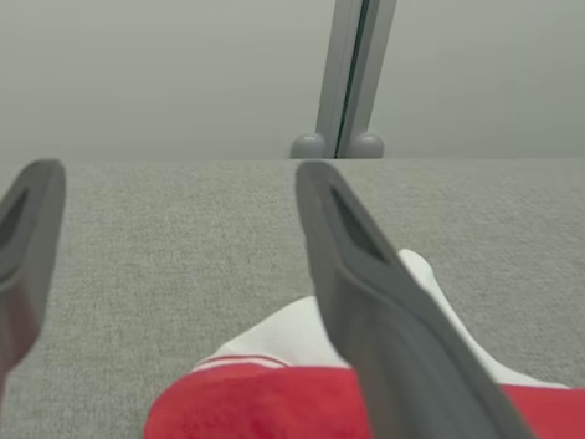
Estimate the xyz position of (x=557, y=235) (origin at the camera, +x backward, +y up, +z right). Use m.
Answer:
(-0.357, -0.008, 0.142)

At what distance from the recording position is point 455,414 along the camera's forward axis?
0.227ft

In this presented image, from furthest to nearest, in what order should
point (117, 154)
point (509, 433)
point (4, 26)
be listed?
point (117, 154), point (4, 26), point (509, 433)

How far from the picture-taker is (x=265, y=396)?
187mm

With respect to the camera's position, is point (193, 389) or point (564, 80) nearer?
point (193, 389)

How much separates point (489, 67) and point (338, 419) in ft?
2.031

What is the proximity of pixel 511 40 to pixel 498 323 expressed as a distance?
51.0 cm

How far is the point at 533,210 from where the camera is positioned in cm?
37.8

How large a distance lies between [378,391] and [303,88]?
62.4cm

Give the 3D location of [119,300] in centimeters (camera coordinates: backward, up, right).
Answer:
(-26.5, -3.6, -7.6)

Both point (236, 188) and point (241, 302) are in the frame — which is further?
point (236, 188)

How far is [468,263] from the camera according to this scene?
0.321 metres

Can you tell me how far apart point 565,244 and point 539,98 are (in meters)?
0.462

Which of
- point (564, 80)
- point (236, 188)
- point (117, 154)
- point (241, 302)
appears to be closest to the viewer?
point (241, 302)

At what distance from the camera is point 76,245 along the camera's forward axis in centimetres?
29.5

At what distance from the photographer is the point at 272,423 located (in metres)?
0.185

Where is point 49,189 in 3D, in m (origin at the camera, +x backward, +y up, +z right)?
(-0.090, 0.004, -0.038)

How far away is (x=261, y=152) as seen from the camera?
28.14 inches

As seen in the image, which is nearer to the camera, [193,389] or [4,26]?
[193,389]

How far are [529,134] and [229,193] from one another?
540 mm

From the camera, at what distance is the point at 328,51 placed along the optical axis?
0.662m

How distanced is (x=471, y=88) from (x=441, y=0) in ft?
0.388

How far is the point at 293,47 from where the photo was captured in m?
0.649
